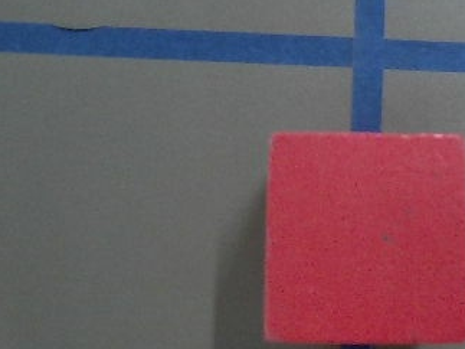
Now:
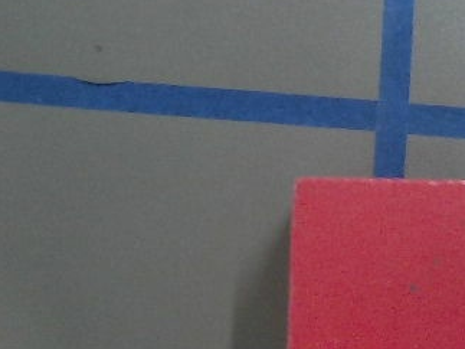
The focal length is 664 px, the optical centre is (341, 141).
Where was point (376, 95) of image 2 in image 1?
[352, 32]
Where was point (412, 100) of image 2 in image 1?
[387, 35]
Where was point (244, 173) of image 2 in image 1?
[224, 113]
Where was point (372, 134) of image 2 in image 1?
[348, 71]
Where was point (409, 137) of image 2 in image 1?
[385, 72]
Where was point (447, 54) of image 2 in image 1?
out of view
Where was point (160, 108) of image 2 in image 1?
[139, 52]
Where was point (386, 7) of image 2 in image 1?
out of view
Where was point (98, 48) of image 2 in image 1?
out of view
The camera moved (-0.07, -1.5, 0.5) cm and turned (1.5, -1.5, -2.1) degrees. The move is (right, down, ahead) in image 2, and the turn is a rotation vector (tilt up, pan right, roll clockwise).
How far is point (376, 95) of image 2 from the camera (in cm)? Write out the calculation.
Match in image 1: (352, 32)
Lens distortion: small
Without the rotation = (352, 32) rotated by (-1.5, 1.5, 2.1) degrees = (373, 50)
Disparity in y = 50 − 95 = -45 px
Pixels from centre = 50 − 141 = -91 px
Depth = (focal length × move down − pixels from centre × move ahead) / disparity = (664 × (-1.5) − (-91) × 0.5) / (-45) = (-996 − (-45.5)) / (-45) = -950.5 / (-45) = 21.1 cm
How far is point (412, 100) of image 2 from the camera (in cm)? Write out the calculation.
Match in image 1: (387, 35)
Lens distortion: small
Without the rotation = (387, 35) rotated by (-1.5, 1.5, 2.1) degrees = (408, 55)
Disparity in y = 55 − 100 = -45 px
Pixels from centre = 55 − 141 = -86 px
Depth = (focal length × move down − pixels from centre × move ahead) / disparity = (664 × (-1.5) − (-86) × 0.5) / (-45) = (-996 − (-43)) / (-45) = -953 / (-45) = 21.2 cm
